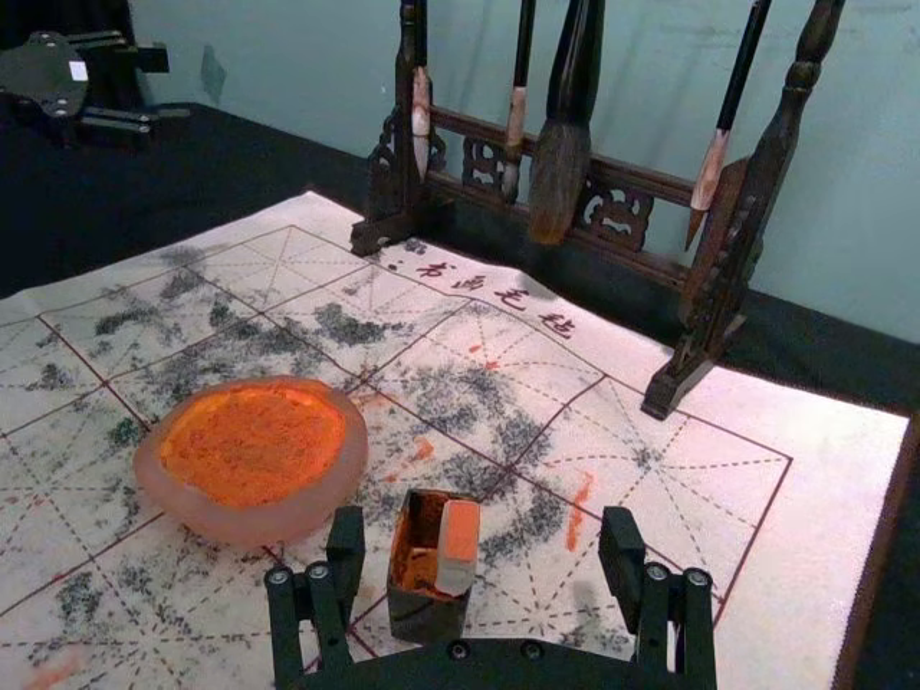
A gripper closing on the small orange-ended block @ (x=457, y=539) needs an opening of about 1 centimetre.
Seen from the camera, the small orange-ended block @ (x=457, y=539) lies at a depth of 17 centimetres.
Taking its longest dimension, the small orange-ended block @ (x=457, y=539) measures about 3 centimetres.
